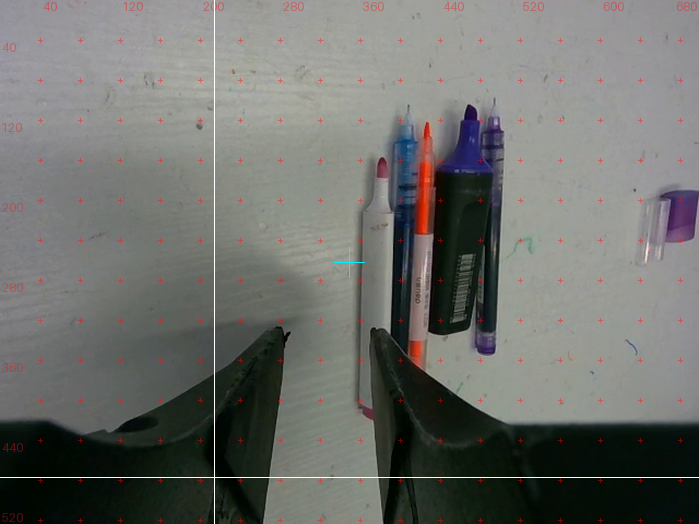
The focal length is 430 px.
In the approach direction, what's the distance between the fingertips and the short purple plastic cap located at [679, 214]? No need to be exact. about 0.12m
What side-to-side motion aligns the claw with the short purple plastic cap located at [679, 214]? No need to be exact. right by 0.22m
